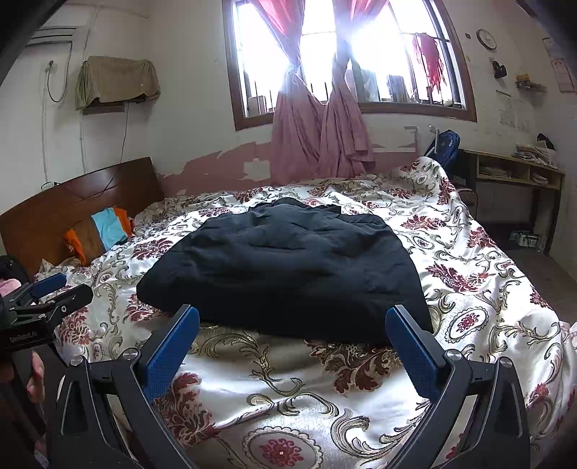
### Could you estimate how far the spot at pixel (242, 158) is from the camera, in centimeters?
152.6 cm

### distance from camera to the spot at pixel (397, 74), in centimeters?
107.0 cm

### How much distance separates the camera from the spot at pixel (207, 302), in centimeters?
32.6 cm

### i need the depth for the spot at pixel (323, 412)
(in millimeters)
204 mm

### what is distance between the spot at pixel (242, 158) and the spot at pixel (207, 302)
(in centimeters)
141.9 cm

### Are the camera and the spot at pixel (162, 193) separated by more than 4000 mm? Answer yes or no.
no

